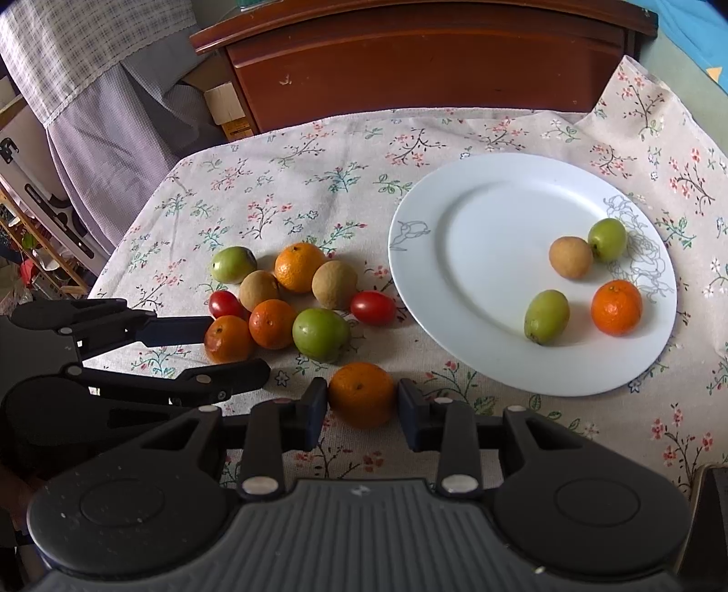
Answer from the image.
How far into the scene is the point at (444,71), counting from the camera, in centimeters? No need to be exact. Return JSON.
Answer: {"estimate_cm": 28}
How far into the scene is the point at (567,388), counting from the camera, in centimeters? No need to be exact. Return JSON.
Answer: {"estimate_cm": 14}
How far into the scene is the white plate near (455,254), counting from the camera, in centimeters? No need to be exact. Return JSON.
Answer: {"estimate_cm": 21}
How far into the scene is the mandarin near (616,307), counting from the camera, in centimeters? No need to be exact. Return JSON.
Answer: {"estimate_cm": 14}
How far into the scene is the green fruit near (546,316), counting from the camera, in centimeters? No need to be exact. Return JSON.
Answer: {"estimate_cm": 15}
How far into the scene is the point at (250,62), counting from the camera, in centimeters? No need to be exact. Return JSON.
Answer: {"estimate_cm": 30}
